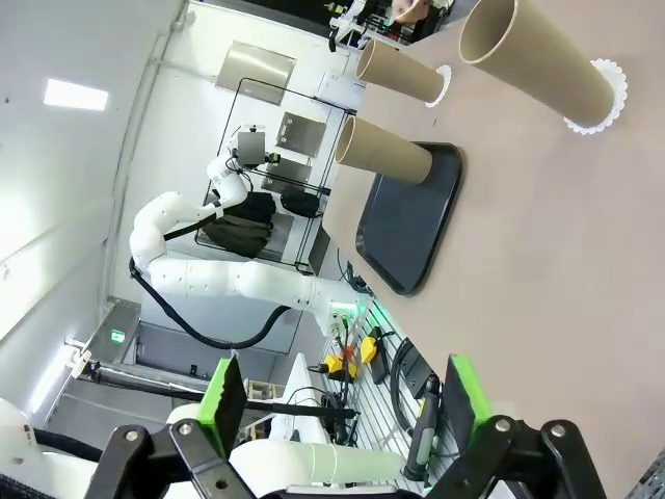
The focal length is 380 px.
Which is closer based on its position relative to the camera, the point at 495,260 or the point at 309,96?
the point at 495,260

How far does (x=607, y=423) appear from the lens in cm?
23.6

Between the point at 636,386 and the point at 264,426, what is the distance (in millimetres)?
3555

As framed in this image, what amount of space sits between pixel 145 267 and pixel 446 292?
861 mm

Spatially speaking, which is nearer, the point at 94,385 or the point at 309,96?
the point at 94,385

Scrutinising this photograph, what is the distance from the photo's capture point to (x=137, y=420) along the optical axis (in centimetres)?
277.3

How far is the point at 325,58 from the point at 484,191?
163.24 inches

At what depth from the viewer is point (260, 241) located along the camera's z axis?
406.9 centimetres

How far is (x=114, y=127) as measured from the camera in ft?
10.15

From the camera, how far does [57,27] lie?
157.3cm

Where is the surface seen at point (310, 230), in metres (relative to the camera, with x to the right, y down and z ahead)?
(-0.279, -0.362, 4.515)

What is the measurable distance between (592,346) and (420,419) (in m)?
0.44

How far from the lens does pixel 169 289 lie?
1.00 metres

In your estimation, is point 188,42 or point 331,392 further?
point 188,42

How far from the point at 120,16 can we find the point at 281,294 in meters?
2.93

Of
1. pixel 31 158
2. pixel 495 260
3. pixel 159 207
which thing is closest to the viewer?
pixel 495 260

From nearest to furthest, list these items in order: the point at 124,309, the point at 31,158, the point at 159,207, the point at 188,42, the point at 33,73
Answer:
1. the point at 159,207
2. the point at 33,73
3. the point at 31,158
4. the point at 188,42
5. the point at 124,309

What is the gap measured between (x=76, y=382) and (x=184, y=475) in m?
3.78

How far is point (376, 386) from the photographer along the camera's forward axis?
0.93 metres

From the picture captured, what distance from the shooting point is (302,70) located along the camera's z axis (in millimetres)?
3938

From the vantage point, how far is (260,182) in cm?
419.6

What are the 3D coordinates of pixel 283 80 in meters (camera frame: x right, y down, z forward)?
(-0.570, -2.037, 3.922)

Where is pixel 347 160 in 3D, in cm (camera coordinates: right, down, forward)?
(2.3, -16.4, 60.7)
